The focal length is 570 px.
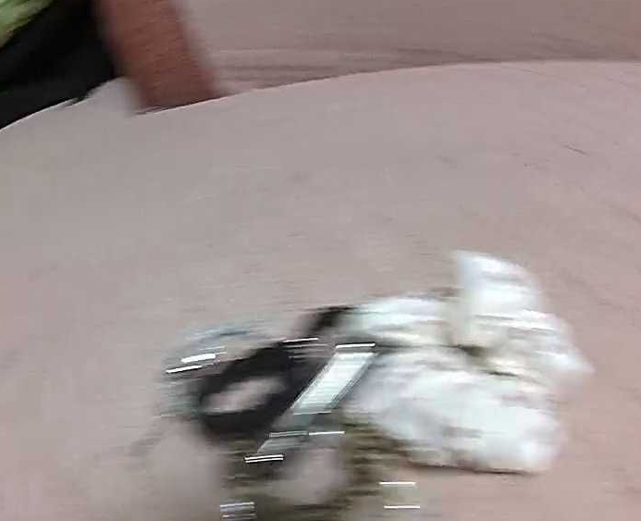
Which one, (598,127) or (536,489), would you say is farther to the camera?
(598,127)

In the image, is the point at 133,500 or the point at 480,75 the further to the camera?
the point at 480,75

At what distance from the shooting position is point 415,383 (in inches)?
7.27

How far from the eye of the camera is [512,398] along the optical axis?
17.7 centimetres

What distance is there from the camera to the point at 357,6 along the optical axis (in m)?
0.471

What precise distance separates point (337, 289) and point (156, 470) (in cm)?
11.7

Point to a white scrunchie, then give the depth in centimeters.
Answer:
(478,378), 18.1 centimeters

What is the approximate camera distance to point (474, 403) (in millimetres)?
172

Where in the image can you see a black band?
(245, 378)

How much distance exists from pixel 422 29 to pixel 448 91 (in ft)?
0.300

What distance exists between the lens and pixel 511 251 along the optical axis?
0.270 metres

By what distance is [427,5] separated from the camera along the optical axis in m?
0.461

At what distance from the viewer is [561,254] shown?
264 mm

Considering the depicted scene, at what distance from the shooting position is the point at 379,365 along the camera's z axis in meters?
0.199

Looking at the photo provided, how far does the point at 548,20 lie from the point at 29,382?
49.3 cm

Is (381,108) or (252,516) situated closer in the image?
(252,516)

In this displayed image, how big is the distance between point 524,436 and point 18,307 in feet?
0.953

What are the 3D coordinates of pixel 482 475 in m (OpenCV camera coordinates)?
(0.060, 0.071, 0.186)

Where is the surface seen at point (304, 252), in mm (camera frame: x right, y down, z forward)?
(-8, -4, 294)
